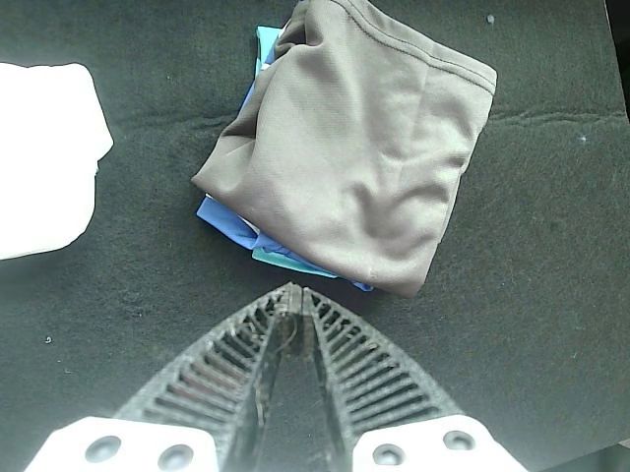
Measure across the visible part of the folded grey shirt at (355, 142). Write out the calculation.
Actual span ≈ 17.1 cm
Endpoints: (296, 252), (415, 32)
Apparent span = √((415 - 296)² + (252 - 32)²) = 250 px
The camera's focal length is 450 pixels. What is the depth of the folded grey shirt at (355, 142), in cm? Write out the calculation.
Depth = focal length · actual span / apparent span = 450 · 17.1 / 250 = 30.8 cm
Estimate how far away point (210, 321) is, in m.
0.305
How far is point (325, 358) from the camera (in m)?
0.099
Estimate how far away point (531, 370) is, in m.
0.385
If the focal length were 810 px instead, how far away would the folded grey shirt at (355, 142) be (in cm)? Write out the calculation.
Depth = focal length · actual span / apparent span = 810 · 17.1 / 250 = 55.4 cm
